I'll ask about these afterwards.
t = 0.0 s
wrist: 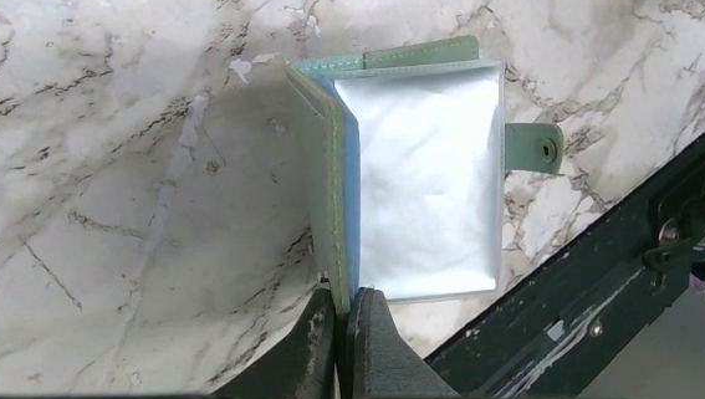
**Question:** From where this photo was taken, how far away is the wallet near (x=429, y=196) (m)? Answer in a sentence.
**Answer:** That's 0.193 m.

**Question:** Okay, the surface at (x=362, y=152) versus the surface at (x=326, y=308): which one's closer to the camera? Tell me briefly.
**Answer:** Looks like the surface at (x=326, y=308).

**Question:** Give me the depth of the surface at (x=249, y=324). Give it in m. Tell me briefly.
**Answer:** About 0.226 m.

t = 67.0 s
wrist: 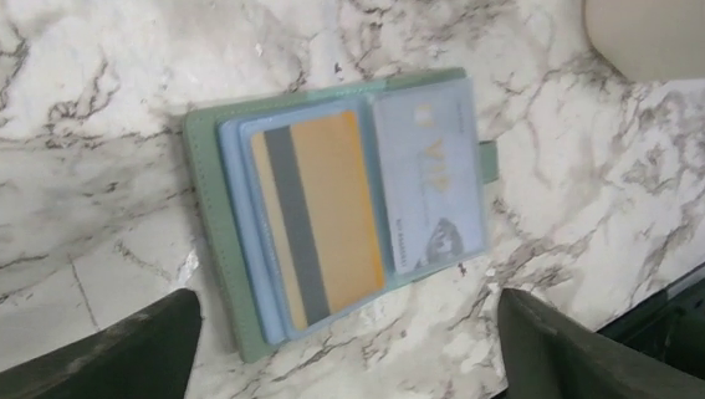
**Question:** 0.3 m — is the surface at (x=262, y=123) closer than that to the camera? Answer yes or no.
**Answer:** Yes.

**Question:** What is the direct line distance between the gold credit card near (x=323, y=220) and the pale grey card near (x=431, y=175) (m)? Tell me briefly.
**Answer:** 0.064 m or so.

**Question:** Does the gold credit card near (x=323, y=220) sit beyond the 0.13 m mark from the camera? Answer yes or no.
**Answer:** Yes.

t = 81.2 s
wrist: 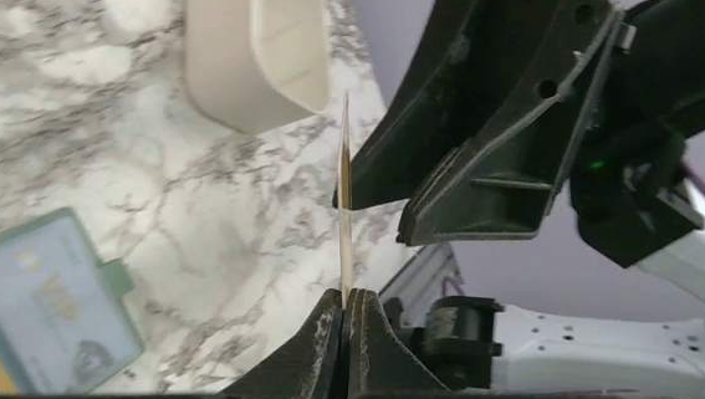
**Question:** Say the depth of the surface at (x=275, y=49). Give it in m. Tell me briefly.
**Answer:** Looks like 0.528 m.

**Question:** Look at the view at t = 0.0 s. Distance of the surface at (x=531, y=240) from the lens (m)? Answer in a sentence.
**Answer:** It's 0.322 m away.

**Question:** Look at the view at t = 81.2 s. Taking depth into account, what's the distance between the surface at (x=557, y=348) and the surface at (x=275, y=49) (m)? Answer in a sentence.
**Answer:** The distance is about 0.382 m.

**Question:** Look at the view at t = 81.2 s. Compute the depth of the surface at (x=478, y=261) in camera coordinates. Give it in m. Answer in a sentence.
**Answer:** Its depth is about 0.828 m.

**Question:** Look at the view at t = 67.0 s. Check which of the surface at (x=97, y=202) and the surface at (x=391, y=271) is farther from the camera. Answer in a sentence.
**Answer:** I'd go with the surface at (x=391, y=271).

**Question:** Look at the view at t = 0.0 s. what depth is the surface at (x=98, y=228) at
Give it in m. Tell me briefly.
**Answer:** Depth: 0.186 m.

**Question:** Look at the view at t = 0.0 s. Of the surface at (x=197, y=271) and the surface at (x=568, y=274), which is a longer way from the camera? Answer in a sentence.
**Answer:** The surface at (x=568, y=274) sits farther back.

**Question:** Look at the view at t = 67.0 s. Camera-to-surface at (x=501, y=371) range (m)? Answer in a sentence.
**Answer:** I'd say 0.339 m.

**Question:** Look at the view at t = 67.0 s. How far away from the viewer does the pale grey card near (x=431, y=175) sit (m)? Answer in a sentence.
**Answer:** It's 0.266 m away.

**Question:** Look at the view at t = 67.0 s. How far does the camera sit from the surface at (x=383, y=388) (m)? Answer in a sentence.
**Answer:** The surface at (x=383, y=388) sits about 0.280 m away.

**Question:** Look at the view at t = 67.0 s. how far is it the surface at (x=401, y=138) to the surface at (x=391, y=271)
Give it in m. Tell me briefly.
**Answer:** approx 0.065 m

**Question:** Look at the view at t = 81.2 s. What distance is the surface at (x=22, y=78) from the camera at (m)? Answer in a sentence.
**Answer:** It's roughly 0.332 m from the lens.

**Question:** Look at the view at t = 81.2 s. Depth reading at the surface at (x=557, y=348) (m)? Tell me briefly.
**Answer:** Around 0.464 m.

